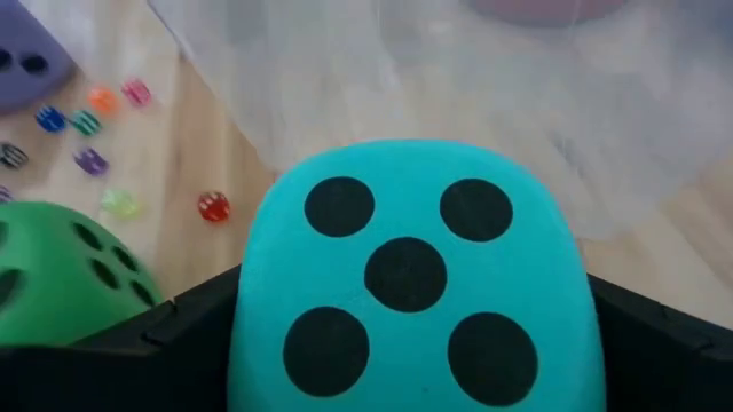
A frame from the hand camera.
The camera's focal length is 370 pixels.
With respect to the gripper tips, the lateral displacement of the green die at (77,285) is twelve centimetres to the left.
The side offset from the fingertips to the purple die at (87,158) works out to twenty centimetres to the left.
To be level with the green die at (77,285), the gripper must still advance two centimetres.
